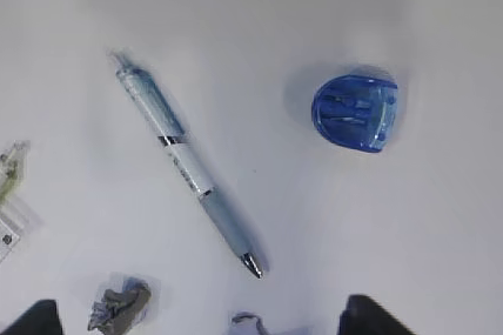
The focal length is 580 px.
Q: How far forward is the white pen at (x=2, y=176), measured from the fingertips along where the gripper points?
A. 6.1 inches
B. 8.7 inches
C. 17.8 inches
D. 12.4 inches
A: B
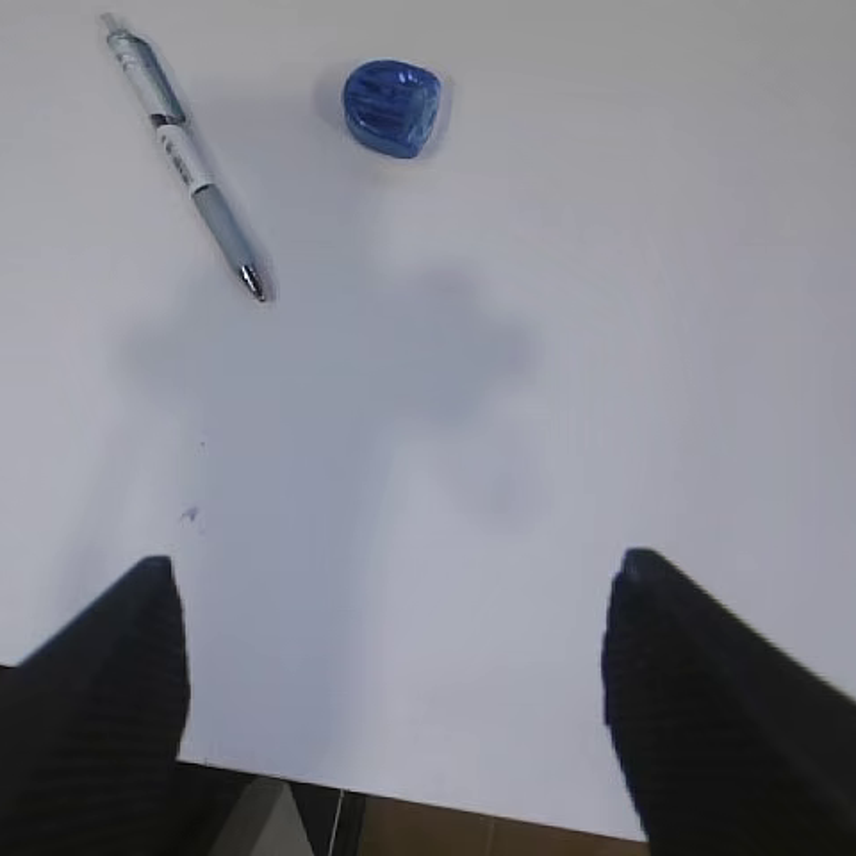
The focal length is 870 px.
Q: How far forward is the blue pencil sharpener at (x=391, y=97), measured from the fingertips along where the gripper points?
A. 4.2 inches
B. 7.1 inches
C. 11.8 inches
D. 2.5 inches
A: C
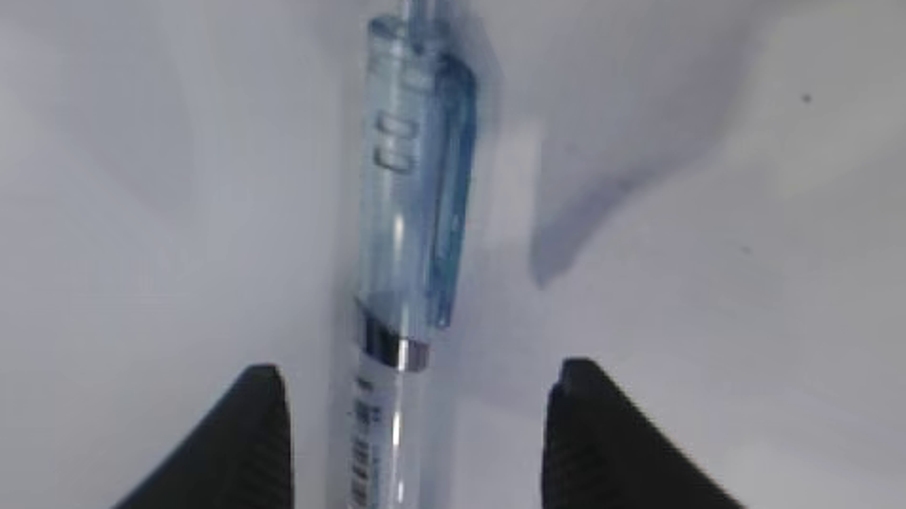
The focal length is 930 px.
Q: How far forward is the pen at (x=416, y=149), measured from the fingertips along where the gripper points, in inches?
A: 0.7 inches.
